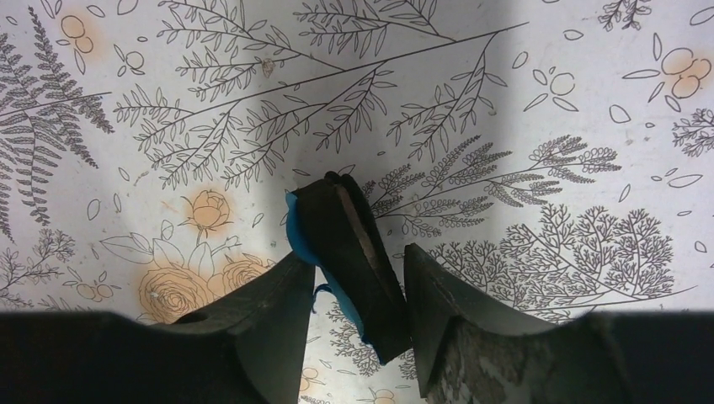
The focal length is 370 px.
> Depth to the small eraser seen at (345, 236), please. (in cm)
It's roughly 12.5 centimeters from the lens.
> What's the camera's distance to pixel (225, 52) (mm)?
It's about 133 millimeters away.
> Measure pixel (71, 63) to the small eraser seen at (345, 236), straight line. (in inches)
Roughly 4.9 inches.
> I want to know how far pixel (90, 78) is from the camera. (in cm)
Depth: 14.1 centimeters.
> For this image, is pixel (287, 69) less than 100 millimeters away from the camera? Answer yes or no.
No
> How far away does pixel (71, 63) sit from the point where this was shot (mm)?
139 millimeters or so.
